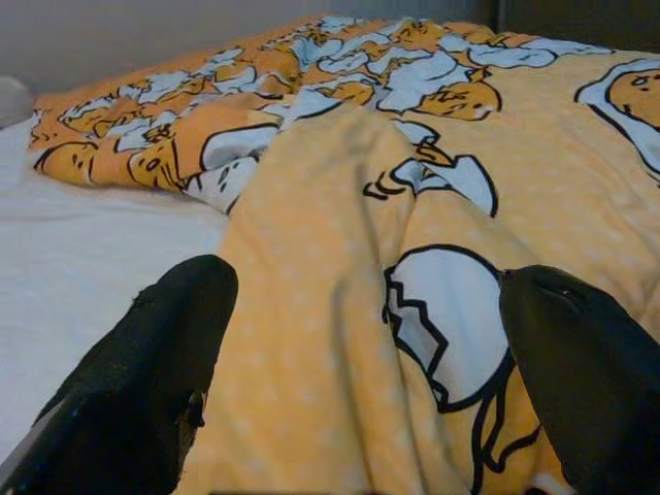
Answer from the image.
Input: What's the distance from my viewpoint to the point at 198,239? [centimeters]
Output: About 44.7 centimeters.
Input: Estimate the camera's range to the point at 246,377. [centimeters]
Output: About 25.8 centimeters.
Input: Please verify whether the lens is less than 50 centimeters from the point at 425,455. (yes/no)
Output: Yes.
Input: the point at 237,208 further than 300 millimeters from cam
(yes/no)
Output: Yes.
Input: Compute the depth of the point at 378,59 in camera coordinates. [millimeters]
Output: About 780 millimeters.
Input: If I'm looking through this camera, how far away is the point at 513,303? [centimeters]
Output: About 9.8 centimeters.
